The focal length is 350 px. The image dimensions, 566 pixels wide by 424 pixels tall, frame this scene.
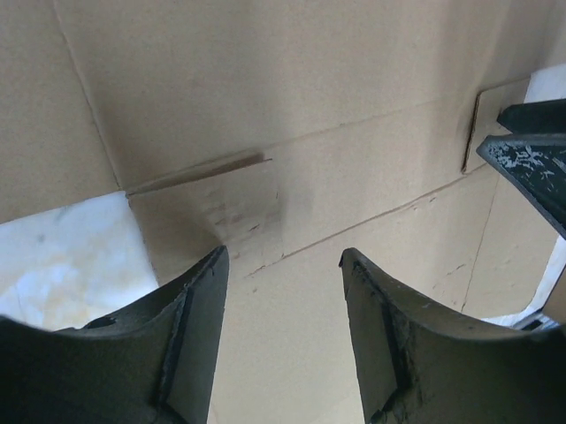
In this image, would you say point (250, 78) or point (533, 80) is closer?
point (250, 78)

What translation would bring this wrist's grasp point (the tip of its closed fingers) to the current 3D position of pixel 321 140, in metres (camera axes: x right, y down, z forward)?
(0.015, -0.052, 0.009)

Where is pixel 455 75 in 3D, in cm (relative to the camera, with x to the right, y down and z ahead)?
(9.2, -7.6, 18.8)

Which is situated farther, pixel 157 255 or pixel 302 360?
pixel 302 360

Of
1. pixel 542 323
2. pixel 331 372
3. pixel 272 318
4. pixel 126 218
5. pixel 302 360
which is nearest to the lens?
pixel 126 218

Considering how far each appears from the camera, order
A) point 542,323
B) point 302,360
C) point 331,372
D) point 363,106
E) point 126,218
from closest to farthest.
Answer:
point 126,218
point 363,106
point 302,360
point 331,372
point 542,323

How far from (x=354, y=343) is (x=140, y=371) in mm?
86

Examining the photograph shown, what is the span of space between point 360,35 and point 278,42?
1.60 inches

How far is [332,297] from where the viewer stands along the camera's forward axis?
0.701 feet

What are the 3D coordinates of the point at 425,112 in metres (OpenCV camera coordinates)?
(0.076, -0.055, 0.189)

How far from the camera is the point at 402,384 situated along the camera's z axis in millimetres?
74

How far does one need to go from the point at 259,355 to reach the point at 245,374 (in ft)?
0.048

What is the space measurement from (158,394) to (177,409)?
15 mm

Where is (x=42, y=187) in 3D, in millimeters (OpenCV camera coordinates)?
(-79, -8, 109)

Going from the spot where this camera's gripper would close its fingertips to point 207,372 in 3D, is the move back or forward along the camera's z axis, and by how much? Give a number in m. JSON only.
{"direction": "back", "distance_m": 0.037}

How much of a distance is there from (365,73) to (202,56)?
76 millimetres

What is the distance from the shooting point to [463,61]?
0.188 metres

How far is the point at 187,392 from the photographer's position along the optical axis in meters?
0.091

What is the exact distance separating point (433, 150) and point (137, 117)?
0.543ft

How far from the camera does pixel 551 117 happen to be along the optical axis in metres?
0.208

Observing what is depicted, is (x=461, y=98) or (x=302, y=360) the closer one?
(x=461, y=98)

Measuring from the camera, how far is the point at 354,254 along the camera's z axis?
136 millimetres

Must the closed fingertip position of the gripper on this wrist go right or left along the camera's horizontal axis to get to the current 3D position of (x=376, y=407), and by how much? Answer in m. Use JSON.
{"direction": "right", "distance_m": 0.024}

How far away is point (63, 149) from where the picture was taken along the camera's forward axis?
0.108m

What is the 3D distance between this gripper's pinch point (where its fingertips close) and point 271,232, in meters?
0.021

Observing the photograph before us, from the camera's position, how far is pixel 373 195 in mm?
194

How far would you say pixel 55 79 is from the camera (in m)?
0.099
